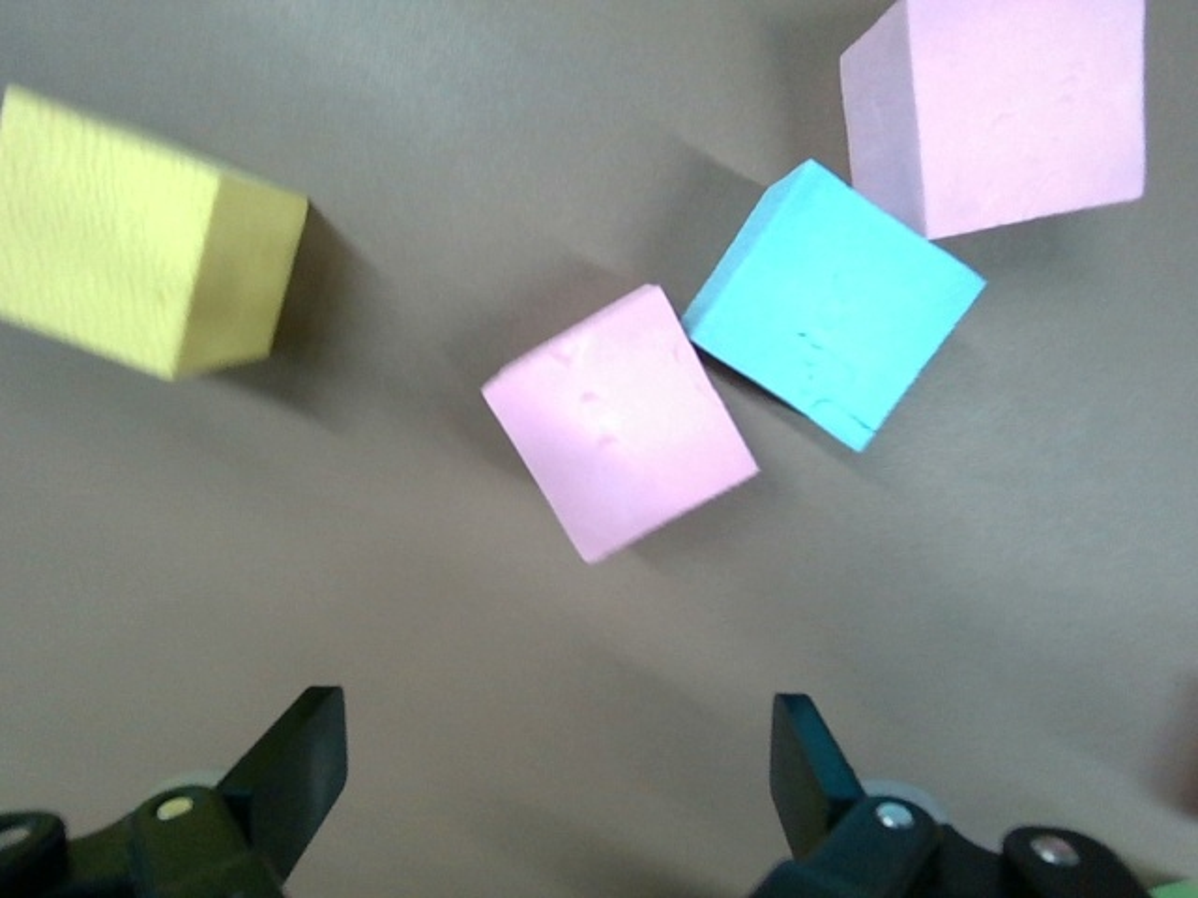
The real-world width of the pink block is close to 5.9 cm.
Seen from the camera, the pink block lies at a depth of 21.3 cm.
